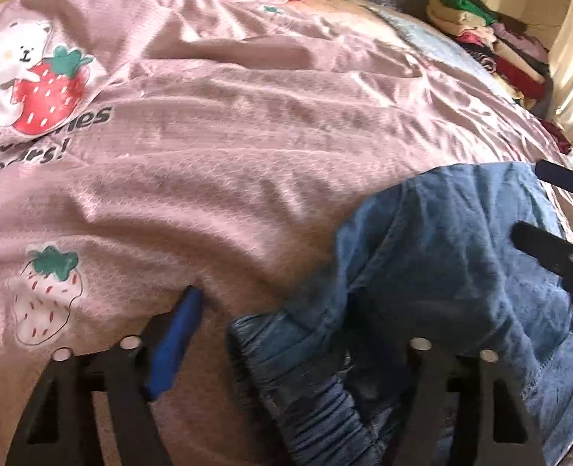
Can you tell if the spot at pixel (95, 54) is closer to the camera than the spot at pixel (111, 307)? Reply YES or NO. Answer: NO
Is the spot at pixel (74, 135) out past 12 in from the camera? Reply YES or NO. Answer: NO
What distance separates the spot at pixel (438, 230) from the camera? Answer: 4.8 in
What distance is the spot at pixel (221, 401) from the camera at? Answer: 3.5 in
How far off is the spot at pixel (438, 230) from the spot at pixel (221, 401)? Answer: 5.3 in
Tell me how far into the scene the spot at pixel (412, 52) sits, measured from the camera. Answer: 16.4 in
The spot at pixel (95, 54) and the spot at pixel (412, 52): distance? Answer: 22.9 in
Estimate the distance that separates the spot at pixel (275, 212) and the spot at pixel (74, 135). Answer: 6.6 in
